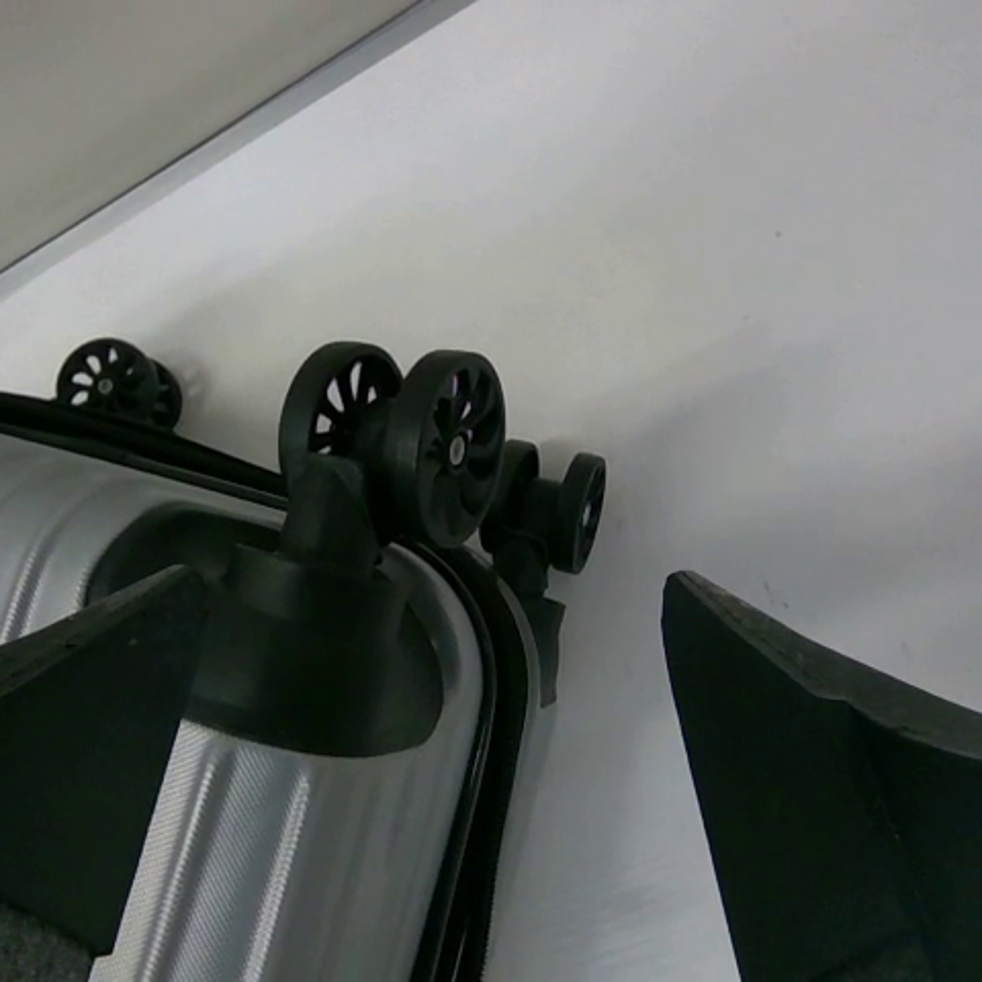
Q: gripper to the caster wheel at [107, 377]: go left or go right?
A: Left
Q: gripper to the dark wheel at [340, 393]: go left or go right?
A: Left
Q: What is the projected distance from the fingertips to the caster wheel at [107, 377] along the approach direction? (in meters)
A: Around 0.236 m
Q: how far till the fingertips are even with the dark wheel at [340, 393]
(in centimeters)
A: Around 8.6 cm
